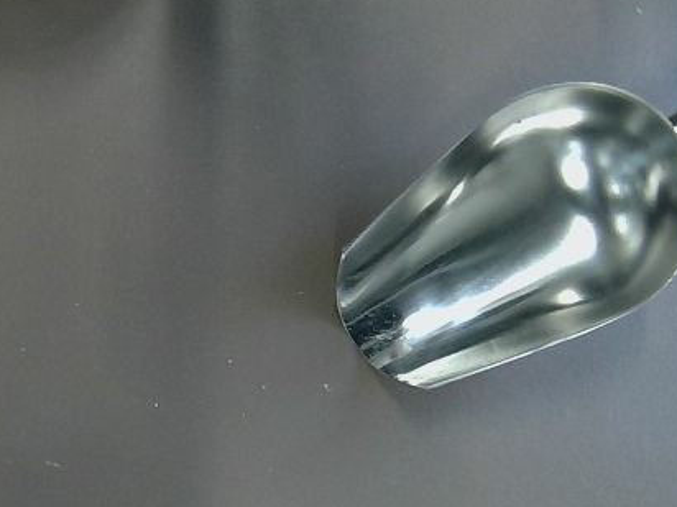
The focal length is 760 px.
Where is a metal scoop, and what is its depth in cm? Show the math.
Position in the image: (518, 233)
Opposite edges: (518, 99), (650, 297)
Span in pixels = sqrt((650 - 518)^2 + (297 - 99)^2) = 238 px
Real span ≈ 9.6 cm
Depth = focal length * real span / span in pixels = 760 * 9.6 / 238 = 30.7 cm
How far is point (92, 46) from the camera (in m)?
0.343
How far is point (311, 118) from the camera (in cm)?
34.2
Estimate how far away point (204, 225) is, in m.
0.338
